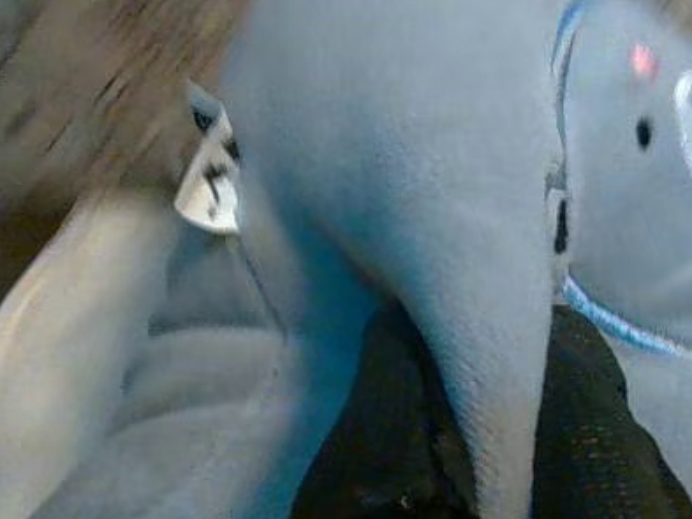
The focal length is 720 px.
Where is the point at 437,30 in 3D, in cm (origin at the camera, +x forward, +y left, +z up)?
(9.8, -1.3, 3.2)

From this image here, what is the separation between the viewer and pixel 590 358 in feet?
0.231

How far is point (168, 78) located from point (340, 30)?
7.04 inches

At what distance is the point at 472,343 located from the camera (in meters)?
0.070

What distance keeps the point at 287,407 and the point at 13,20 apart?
201mm

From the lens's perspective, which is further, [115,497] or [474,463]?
[115,497]

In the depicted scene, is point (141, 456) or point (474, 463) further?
point (141, 456)

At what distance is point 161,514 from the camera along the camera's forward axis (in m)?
0.093

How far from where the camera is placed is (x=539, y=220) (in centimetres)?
7.6

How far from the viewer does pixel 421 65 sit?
93 mm

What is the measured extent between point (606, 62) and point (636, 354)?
0.160 feet

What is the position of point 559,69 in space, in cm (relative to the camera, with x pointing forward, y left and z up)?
(10.7, -3.3, 2.9)

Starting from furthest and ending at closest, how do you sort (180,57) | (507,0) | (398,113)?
(180,57) > (507,0) > (398,113)

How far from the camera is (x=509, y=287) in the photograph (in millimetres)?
73

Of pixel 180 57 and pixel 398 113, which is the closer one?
pixel 398 113

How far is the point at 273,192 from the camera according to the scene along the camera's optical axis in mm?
118

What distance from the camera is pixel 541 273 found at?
0.075m

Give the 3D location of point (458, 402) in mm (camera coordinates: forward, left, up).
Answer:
(67, -11, -14)

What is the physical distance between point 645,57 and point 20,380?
0.755ft

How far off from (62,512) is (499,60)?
0.088 metres

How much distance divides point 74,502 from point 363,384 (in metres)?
0.057

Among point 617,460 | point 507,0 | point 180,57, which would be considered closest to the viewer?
point 617,460

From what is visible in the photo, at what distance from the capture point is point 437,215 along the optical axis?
7.6cm
